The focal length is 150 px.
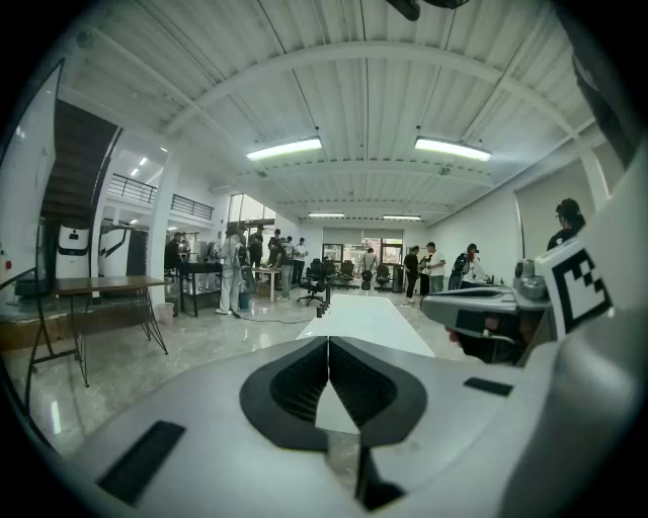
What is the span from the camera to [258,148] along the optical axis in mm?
2219

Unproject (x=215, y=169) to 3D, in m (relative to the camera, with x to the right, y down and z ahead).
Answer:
(-2.300, -1.877, 2.500)

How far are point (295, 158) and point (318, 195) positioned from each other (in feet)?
5.811

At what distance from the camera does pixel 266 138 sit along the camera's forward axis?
199.0cm

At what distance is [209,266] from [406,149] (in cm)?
389.2

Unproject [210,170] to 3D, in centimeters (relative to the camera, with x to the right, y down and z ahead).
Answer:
(-240.2, -185.4, 246.3)

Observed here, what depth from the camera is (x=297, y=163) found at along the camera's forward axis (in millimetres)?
2741

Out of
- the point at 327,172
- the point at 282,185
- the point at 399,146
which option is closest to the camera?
the point at 399,146

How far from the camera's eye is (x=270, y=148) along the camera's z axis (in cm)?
185.5

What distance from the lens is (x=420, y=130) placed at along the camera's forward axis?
156.1cm

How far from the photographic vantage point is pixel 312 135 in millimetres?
1963

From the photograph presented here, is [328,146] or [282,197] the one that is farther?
[282,197]

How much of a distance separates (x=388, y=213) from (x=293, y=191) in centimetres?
313.1

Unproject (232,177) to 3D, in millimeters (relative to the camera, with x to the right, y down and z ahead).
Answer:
(-2160, -1900, 2969)

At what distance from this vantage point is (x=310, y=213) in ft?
16.474

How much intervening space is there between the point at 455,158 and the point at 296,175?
3.029 metres

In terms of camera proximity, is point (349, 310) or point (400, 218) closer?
point (349, 310)

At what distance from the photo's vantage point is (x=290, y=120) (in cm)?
167.5

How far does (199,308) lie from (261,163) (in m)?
3.154

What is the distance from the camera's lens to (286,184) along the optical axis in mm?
3636

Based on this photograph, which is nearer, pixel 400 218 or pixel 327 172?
pixel 327 172

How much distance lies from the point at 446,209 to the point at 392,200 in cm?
171.8

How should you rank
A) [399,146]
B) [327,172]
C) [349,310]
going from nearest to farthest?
[349,310]
[399,146]
[327,172]
